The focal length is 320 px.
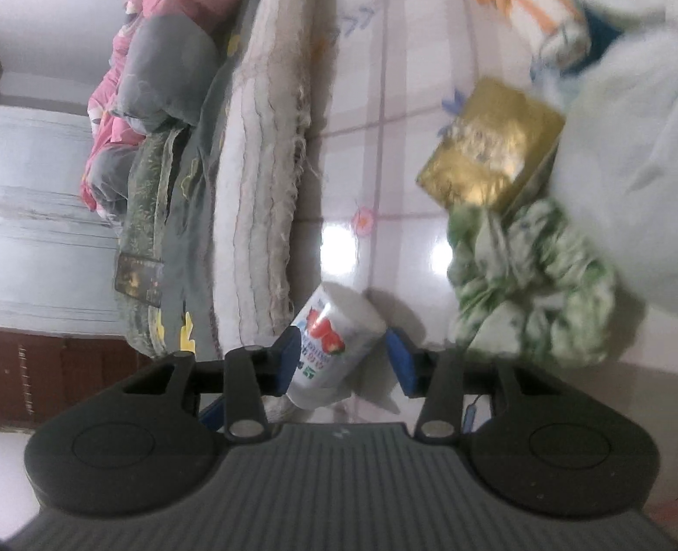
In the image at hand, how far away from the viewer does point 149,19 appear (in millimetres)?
321

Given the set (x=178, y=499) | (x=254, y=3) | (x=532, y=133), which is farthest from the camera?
(x=254, y=3)

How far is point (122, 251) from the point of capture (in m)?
0.554

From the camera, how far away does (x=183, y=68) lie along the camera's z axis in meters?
0.368

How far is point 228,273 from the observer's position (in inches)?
10.58

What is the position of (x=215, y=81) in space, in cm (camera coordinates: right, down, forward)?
(-19.1, -29.5, 40.5)

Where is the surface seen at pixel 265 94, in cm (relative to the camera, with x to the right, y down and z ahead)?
(-6.6, -16.1, 25.2)

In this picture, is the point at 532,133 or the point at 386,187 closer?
the point at 532,133

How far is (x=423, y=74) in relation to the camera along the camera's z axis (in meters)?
0.201

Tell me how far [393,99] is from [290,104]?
91 millimetres

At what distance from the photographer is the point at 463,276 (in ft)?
0.452

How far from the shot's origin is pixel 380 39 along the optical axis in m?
0.231

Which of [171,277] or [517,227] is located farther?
[171,277]

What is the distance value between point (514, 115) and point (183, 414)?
0.569ft

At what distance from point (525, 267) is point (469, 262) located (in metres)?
0.027

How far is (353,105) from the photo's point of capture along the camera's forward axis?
0.821 feet

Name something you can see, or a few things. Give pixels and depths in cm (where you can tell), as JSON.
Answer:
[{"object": "crumpled green-and-white cloth", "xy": [532, 289], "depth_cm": 11.8}, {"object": "white pack", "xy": [332, 340]}, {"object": "gold packet", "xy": [489, 145]}]

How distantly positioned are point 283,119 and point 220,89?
9.13 inches
